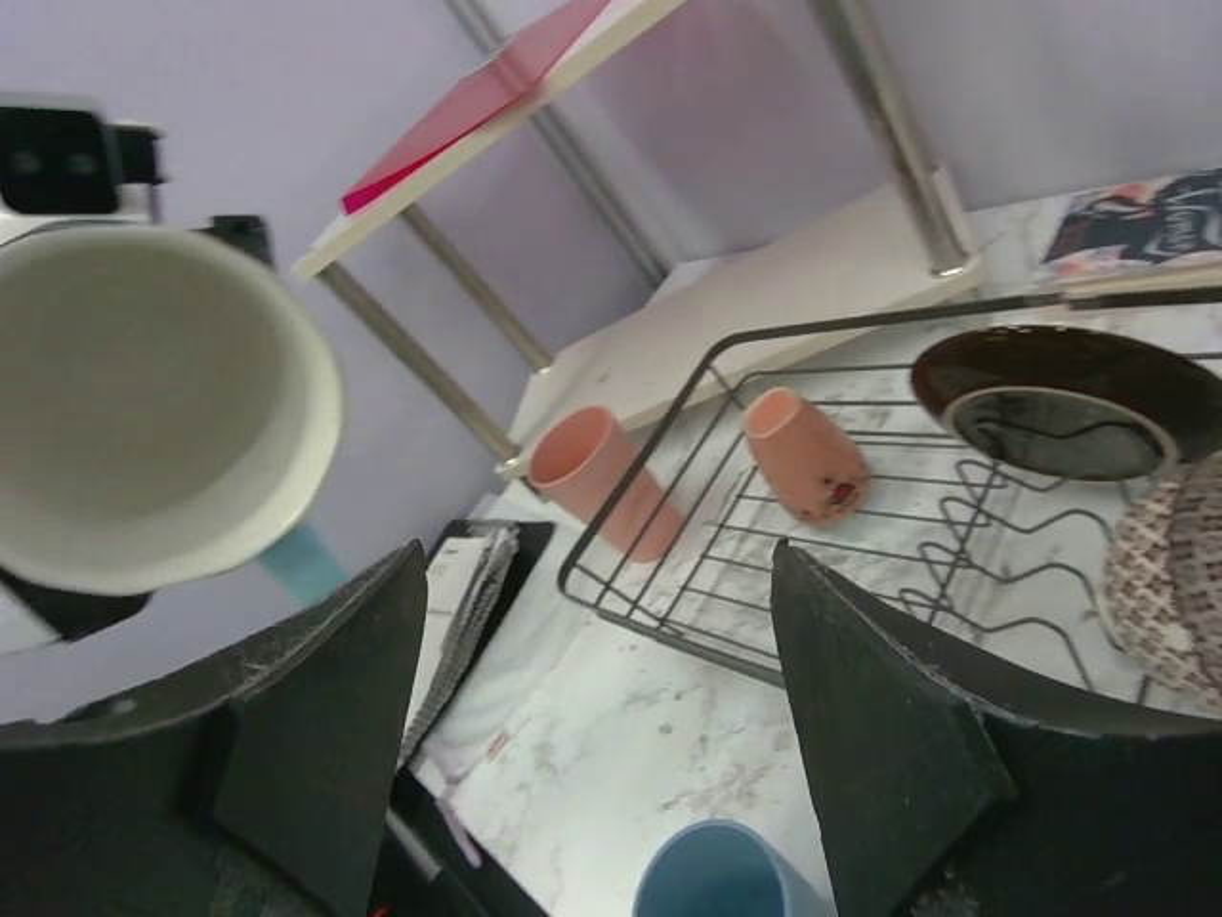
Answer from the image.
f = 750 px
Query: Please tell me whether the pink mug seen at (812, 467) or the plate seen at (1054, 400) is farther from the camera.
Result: pink mug
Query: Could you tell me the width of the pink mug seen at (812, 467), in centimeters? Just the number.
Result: 6.1
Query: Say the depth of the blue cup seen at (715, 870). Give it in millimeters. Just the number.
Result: 361
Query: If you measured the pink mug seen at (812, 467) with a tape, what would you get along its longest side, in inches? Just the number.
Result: 4.1
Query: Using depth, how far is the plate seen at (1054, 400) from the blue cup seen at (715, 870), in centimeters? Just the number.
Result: 28.5
